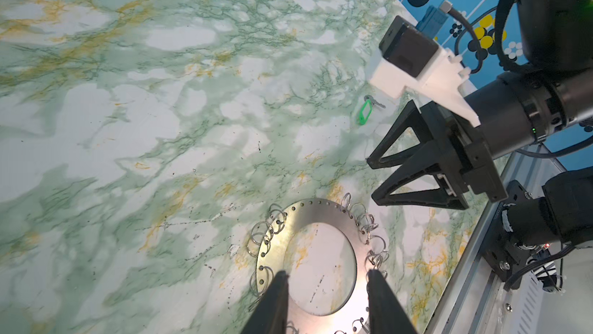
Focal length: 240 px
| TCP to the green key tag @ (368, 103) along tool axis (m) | 0.34 |
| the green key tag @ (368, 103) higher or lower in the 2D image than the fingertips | higher |
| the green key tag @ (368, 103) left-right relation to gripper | right |
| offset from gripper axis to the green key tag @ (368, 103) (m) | right by 0.08 / down by 0.04 |
